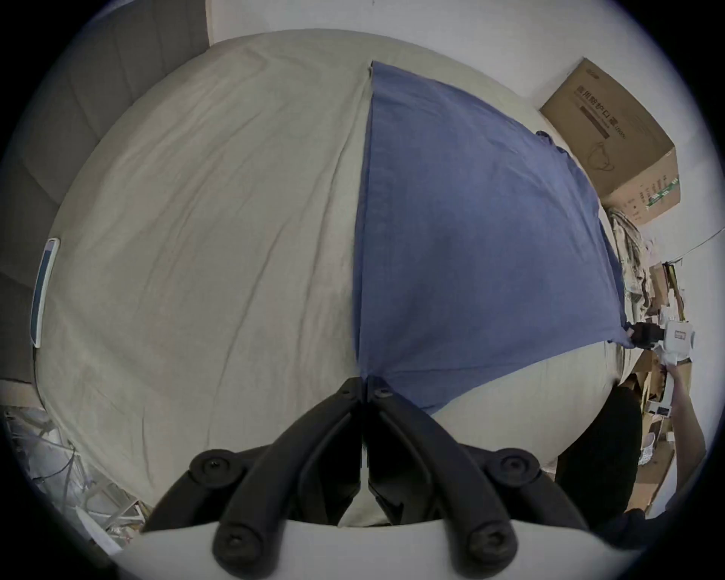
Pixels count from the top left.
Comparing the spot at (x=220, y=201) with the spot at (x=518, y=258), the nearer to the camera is the spot at (x=220, y=201).
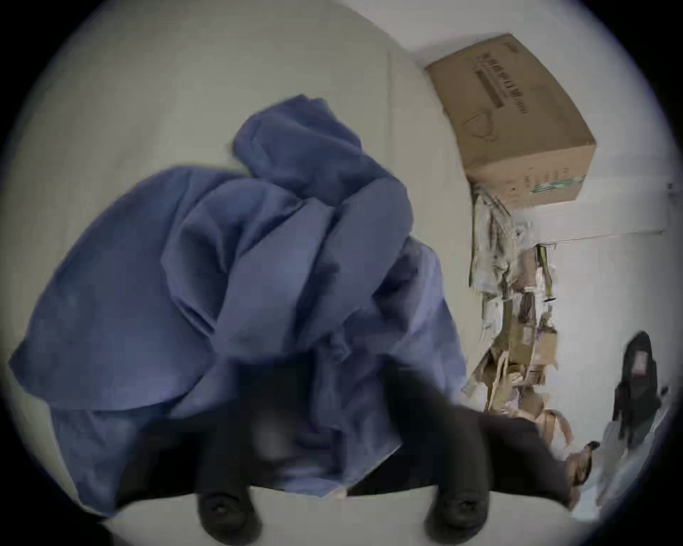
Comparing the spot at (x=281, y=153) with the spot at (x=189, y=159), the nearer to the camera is the spot at (x=189, y=159).
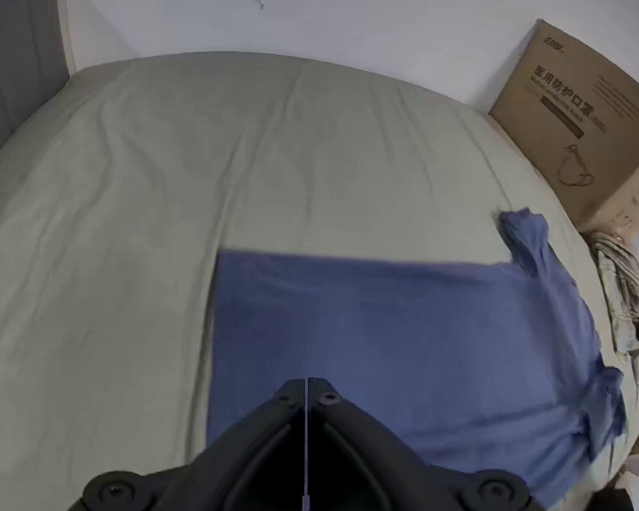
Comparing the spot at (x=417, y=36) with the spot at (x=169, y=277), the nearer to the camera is the spot at (x=169, y=277).
